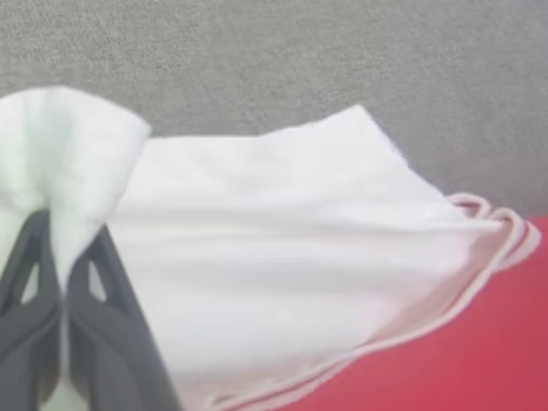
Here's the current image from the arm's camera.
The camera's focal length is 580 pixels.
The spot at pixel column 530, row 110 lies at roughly 0.38 m from the camera.
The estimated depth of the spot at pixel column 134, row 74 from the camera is 0.26 m.
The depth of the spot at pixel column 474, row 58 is 0.38 m.
